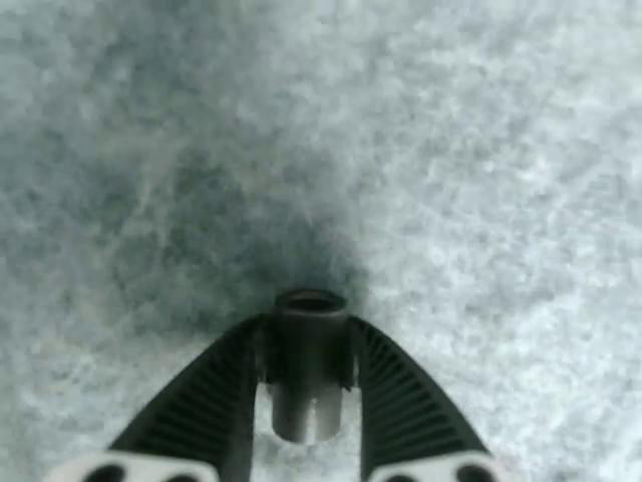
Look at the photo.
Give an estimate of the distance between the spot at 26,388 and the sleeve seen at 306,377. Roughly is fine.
Approximately 3 inches
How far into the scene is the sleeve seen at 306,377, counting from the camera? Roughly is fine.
Approximately 4 inches
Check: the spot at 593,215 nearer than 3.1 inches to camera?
No
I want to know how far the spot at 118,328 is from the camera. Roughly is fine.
Approximately 5 inches
